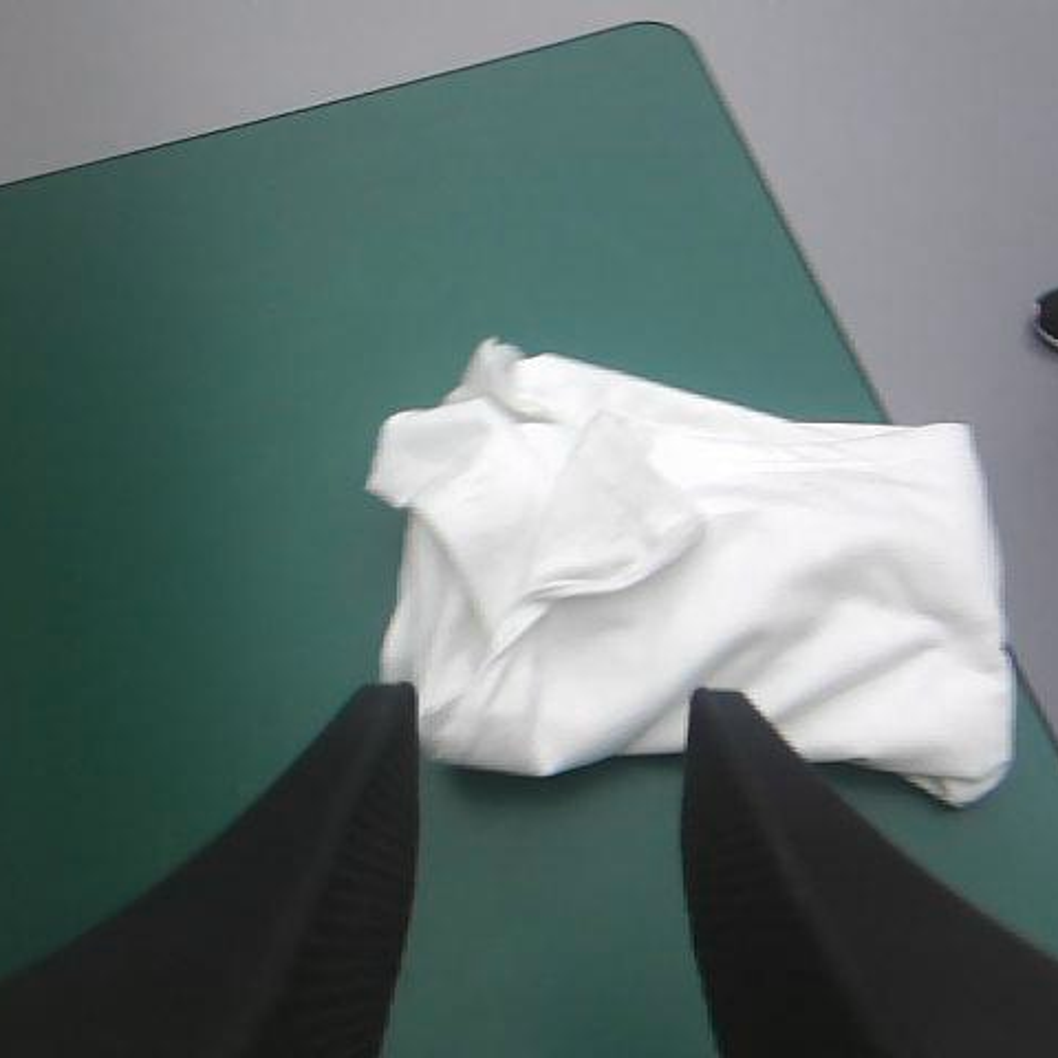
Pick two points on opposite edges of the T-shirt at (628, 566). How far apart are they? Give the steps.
Real size ~ 26.7 cm
Opposite edges: (402, 551), (1002, 591)
Apparent size = sqrt((1002 - 402)**2 + (591 - 551)**2) = 601 px
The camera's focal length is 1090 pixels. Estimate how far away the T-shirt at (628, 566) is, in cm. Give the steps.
Distance = focal length * real size / apparent size = 1090 * 26.7 / 601 = 48.4 cm
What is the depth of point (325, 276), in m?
0.587
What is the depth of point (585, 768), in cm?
45.9
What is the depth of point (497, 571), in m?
0.478
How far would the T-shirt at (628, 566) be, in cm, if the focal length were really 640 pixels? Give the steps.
Distance = focal length * real size / apparent size = 640 * 26.7 / 601 = 28.4 cm
